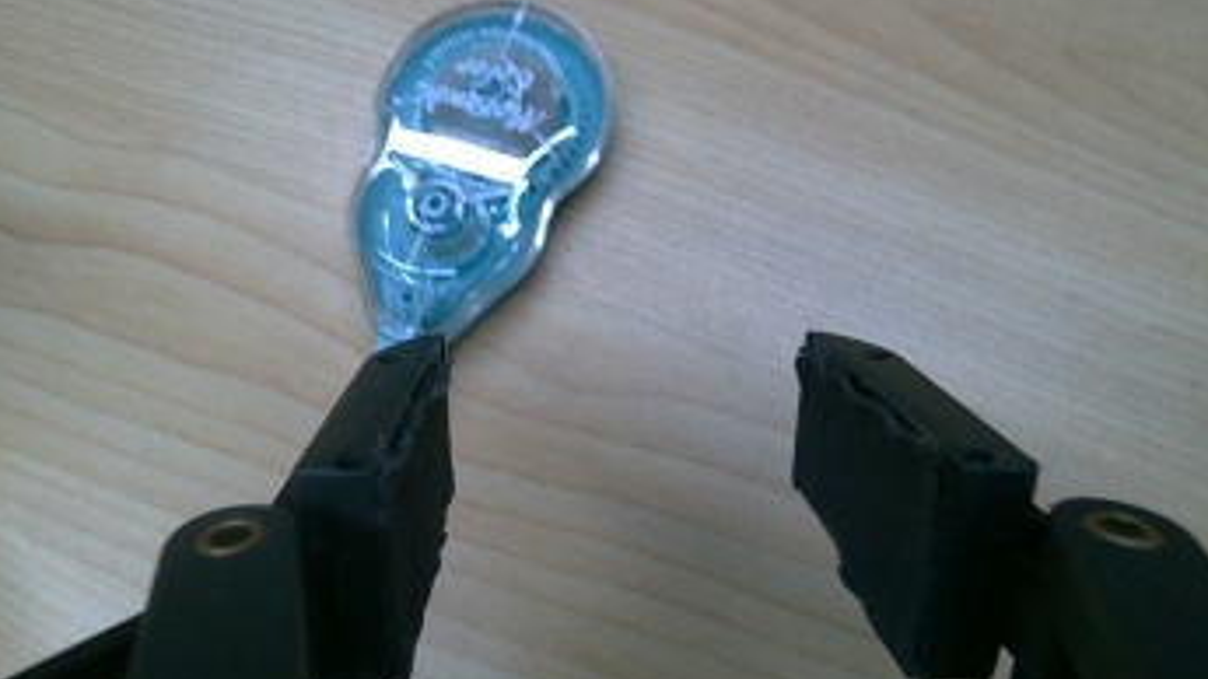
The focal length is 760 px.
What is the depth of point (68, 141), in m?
0.183
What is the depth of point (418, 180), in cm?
15.7
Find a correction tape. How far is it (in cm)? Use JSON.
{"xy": [495, 89], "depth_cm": 16.1}
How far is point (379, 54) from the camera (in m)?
0.185
